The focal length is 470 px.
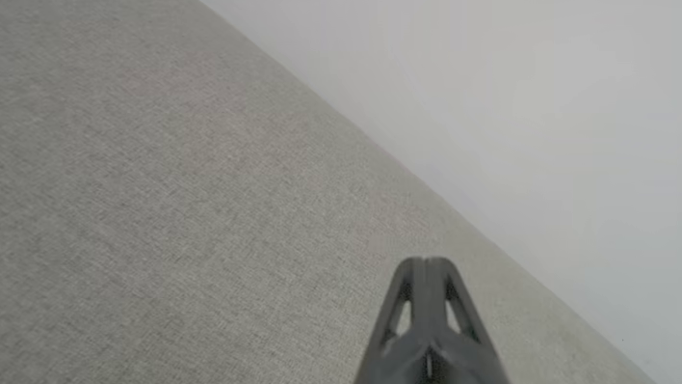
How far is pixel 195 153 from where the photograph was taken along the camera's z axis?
29.5 centimetres

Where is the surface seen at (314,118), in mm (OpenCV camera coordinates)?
(-21, -62, 410)

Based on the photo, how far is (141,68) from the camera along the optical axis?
330 mm

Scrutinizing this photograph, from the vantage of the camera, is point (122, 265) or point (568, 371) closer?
point (122, 265)

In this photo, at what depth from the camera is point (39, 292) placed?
20.0 centimetres

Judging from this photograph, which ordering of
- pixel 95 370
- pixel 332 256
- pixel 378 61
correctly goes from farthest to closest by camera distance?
1. pixel 378 61
2. pixel 332 256
3. pixel 95 370

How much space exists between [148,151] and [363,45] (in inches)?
14.67

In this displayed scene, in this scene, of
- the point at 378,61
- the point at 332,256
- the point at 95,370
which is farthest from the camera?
the point at 378,61

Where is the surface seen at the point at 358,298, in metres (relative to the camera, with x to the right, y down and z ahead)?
(0.011, 0.062, 0.277)

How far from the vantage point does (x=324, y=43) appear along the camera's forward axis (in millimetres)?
601

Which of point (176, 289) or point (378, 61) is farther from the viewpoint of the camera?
point (378, 61)

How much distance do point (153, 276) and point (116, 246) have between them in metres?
0.021

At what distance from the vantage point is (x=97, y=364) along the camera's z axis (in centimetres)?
19.4

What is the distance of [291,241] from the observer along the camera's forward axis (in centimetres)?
28.3

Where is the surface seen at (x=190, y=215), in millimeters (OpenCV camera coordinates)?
(-76, 12, 260)

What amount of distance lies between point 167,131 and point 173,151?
0.017m

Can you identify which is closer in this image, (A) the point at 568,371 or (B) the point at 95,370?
(B) the point at 95,370

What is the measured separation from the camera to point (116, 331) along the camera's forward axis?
0.669 ft

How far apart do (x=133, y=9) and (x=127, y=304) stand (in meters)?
0.263

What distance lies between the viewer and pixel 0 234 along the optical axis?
0.207 meters

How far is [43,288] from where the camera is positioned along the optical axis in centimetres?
20.2

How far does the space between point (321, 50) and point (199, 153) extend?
13.74 inches

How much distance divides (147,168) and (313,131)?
0.497ft
